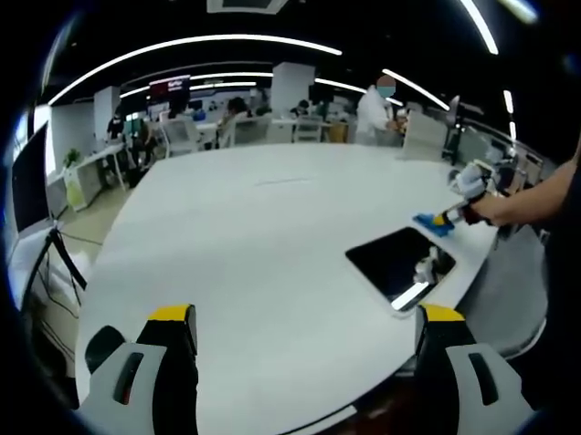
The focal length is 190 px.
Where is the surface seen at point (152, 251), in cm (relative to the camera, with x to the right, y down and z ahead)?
(-29.1, 6.9, 32.6)

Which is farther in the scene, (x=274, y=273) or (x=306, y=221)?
(x=306, y=221)

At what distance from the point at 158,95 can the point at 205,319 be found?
10.176ft

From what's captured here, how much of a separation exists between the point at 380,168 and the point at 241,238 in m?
0.80

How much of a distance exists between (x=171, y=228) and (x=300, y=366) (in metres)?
0.39

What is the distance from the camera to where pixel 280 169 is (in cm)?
75.5

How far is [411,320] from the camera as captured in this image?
0.22 meters

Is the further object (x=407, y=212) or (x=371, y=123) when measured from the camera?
(x=371, y=123)

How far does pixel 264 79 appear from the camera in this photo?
4.11 meters

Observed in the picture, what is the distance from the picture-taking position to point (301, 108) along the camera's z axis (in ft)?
14.42

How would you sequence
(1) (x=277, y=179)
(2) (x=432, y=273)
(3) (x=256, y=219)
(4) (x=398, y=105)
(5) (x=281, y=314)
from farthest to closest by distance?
(4) (x=398, y=105) → (1) (x=277, y=179) → (3) (x=256, y=219) → (2) (x=432, y=273) → (5) (x=281, y=314)

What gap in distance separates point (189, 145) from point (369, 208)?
80.41 inches

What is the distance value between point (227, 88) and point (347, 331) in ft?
17.99

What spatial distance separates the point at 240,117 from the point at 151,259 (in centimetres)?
184.7

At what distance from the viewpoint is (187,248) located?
0.34 m

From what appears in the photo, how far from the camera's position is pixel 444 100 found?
3477 millimetres

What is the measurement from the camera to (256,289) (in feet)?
0.91

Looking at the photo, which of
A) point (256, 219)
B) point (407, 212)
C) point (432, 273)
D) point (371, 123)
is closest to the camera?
point (432, 273)

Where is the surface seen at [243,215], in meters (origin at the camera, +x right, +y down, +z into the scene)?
(-0.112, -0.004, 0.452)

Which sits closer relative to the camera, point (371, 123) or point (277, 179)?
point (277, 179)

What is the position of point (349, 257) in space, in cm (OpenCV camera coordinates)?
(10.6, 7.2, 33.4)

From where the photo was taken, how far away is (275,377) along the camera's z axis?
6.48 inches

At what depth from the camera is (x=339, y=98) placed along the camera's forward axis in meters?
4.44
